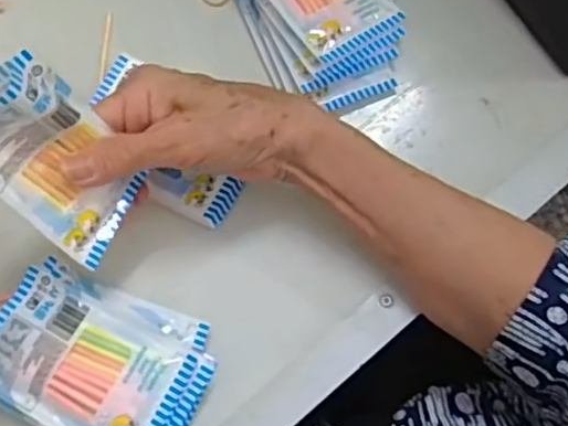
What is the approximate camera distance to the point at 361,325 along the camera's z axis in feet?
1.302

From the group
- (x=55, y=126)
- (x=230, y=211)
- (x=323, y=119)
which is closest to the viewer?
(x=55, y=126)

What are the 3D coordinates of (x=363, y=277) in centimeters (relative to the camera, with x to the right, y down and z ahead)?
(4.5, 3.6, 40.1)

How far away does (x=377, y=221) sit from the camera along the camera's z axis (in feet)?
1.154

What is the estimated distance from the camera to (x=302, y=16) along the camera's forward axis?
0.398m

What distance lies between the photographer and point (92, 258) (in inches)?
13.53

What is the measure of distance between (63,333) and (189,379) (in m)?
0.070

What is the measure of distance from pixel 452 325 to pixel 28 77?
0.244 meters

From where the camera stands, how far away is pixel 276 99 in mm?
336

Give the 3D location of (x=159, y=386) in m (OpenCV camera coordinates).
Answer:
(-0.062, 0.086, 0.353)

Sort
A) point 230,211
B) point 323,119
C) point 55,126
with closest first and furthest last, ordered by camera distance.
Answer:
point 55,126, point 323,119, point 230,211

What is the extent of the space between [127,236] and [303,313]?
0.362 ft

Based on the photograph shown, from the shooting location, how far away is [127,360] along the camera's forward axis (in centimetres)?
35.7

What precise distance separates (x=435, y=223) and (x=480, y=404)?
15.3cm

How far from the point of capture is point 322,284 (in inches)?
15.94

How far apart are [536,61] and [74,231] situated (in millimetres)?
290

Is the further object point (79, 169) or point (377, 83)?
point (377, 83)

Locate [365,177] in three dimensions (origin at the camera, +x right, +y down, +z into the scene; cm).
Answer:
(4.1, -1.9, 34.7)

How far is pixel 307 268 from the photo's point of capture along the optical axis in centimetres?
40.5

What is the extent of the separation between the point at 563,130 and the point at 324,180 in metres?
0.166

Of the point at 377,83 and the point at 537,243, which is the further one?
the point at 377,83

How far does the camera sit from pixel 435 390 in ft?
1.485

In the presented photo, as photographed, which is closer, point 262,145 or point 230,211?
point 262,145
